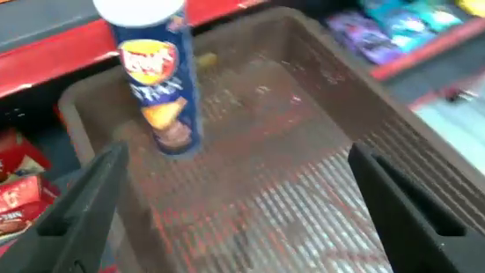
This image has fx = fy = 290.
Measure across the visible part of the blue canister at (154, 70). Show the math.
True size: about 6.9 cm
Endpoints: (129, 82), (192, 54)
Size in pixels = sqrt((192 - 129)^2 + (82 - 54)^2) = 69 px
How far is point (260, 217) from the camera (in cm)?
38.0
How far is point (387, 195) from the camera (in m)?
0.095
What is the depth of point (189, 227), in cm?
37.4
